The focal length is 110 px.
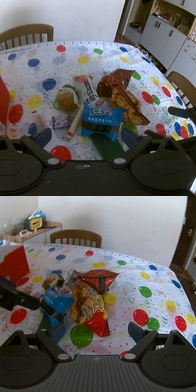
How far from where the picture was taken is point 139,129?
10.03 inches

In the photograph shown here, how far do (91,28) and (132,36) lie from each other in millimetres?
1826

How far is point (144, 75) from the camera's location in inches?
15.98

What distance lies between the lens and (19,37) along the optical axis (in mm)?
543

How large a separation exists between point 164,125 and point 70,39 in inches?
44.04

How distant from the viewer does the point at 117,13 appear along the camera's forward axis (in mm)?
932

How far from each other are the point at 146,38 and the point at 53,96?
246.2cm

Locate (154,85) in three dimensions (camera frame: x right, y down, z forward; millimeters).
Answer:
(211, -48, 383)

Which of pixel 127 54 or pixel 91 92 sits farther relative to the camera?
pixel 127 54

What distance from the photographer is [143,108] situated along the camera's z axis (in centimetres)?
30.0

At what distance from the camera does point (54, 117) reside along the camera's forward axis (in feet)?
0.738

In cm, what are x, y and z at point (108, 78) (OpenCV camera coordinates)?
(2.3, -4.4, 25.4)

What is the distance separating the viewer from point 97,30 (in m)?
1.044

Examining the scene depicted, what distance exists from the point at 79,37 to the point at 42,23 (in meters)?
0.560

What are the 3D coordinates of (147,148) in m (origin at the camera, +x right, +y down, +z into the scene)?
(0.039, 0.038, 0.075)

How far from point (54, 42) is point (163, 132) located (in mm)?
520

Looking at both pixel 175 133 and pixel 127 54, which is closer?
pixel 175 133

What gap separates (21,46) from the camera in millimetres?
373

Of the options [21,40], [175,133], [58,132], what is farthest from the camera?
[21,40]

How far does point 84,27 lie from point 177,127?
1120mm

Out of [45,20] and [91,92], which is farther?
[45,20]

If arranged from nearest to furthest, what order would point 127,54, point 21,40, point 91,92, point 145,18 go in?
point 91,92 → point 127,54 → point 21,40 → point 145,18

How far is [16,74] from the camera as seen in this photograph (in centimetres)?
27.8
